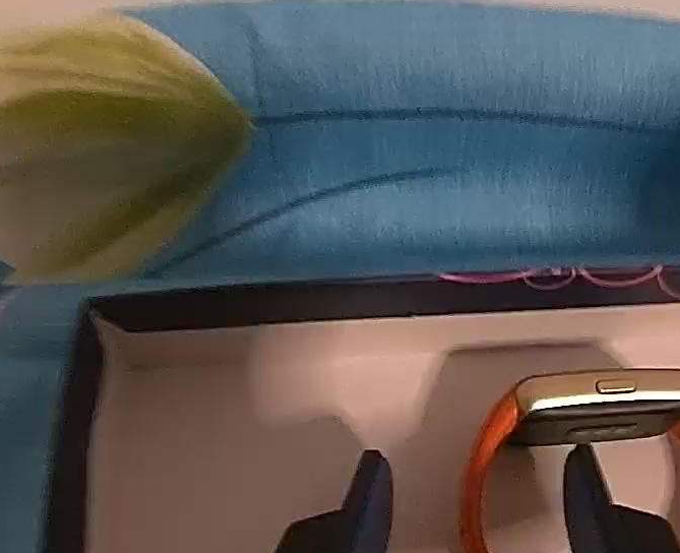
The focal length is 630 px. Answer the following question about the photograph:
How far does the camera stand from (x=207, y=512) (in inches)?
5.08

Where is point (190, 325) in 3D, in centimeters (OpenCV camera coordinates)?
(-3.3, 1.0, 13.6)

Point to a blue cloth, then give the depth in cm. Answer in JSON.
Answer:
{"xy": [472, 161], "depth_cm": 18.5}

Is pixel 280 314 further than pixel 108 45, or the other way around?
pixel 108 45

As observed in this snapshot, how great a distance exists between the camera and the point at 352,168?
7.47 inches

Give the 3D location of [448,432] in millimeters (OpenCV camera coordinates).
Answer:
(24, 35, 137)

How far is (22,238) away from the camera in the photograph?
20.7cm

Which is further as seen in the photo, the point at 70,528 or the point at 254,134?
the point at 254,134

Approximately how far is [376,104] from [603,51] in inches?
2.73

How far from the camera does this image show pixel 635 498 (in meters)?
0.12

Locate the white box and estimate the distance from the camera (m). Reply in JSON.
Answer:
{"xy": [80, 466], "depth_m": 0.119}

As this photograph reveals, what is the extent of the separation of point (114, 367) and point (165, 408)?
1.5 centimetres

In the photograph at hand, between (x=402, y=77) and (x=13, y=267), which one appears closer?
(x=402, y=77)

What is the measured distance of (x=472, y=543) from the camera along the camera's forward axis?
113 millimetres

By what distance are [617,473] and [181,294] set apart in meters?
0.10

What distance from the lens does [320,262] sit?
0.21m

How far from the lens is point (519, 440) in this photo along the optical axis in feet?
0.42

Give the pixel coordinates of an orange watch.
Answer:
(614,496)

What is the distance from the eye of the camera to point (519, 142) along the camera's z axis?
0.591 ft

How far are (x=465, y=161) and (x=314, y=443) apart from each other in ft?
0.32
